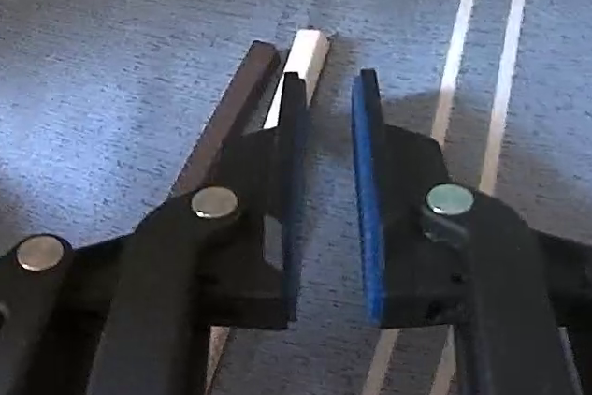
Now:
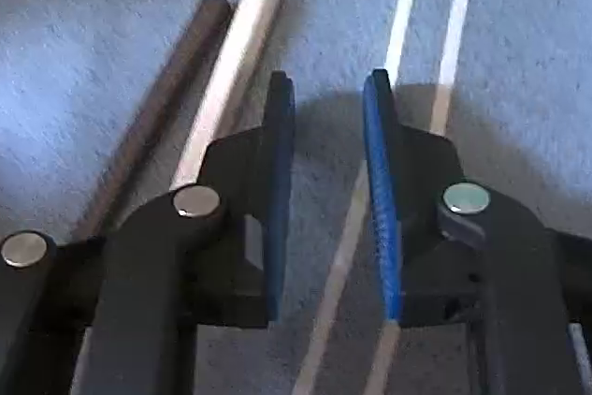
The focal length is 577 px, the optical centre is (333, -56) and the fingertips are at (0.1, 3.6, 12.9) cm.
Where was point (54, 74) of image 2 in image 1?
[96, 121]
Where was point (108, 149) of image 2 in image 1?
[156, 199]
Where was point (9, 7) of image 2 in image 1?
[47, 49]
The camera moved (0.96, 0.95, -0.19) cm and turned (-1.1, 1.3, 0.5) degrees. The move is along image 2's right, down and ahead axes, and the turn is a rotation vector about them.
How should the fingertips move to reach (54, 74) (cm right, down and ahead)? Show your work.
In image 1: (96, 121)
Lens distortion: too large to triangulate
Depth by eye ≈ 14.0 cm
Right of the camera ≈ -7.5 cm
Down from the camera ≈ 3.5 cm
Offset = (right, down, depth) − fingertips = (-7.5, 3.5, 14.0) − (0.1, 3.6, 12.9) = (-7.6, -0.1, 1.1) cm
Between the fingers? no
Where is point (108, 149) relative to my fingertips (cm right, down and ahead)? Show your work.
In image 1: (156, 199)
Lens distortion: too large to triangulate
Depth by eye ≈ 12.7 cm
Right of the camera ≈ -5.5 cm
Down from the camera ≈ 5.0 cm
Offset = (right, down, depth) − fingertips = (-5.5, 5.0, 12.7) − (0.1, 3.6, 12.9) = (-5.6, 1.4, -0.2) cm
Between the fingers? no
